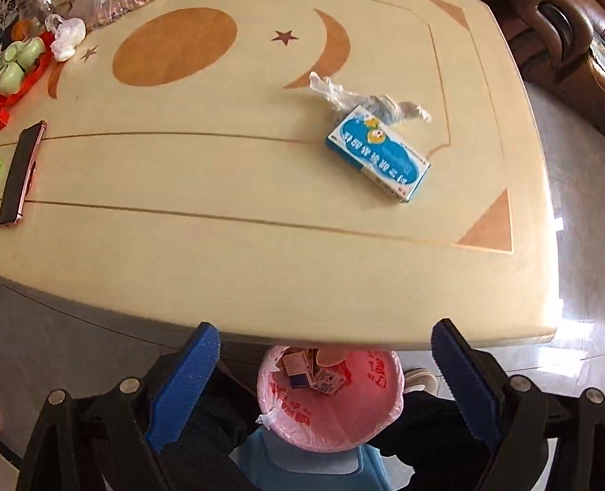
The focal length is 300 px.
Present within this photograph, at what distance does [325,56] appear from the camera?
0.361 metres

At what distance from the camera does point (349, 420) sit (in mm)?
525

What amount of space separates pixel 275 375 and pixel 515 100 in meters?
0.746

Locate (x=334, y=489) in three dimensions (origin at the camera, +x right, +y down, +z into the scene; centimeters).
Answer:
(5.2, 49.9, 44.8)

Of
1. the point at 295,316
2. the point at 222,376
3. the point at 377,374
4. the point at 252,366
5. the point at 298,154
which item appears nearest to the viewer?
the point at 295,316

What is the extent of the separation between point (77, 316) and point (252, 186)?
0.804 m

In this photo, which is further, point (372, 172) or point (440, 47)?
point (440, 47)

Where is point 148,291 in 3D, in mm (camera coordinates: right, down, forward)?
(-169, 50, 289)

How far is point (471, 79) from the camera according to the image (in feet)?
1.254

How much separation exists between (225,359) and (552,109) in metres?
1.846

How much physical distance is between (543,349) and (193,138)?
1262 millimetres

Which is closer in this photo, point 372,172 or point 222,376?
point 372,172

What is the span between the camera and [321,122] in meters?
0.339

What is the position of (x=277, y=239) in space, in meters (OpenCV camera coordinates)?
(-0.027, -0.007, 0.310)

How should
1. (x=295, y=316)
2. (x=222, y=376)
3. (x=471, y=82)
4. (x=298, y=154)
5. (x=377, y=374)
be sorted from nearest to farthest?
(x=295, y=316) < (x=298, y=154) < (x=471, y=82) < (x=377, y=374) < (x=222, y=376)

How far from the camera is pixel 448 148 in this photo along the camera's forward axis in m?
0.349

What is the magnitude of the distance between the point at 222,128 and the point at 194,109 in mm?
52

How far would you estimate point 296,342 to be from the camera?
0.301 meters

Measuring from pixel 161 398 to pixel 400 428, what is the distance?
2.002 feet

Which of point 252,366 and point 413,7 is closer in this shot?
point 413,7

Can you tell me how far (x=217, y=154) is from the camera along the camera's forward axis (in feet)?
1.054

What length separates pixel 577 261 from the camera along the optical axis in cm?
86.2

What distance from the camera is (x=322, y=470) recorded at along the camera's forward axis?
555 millimetres
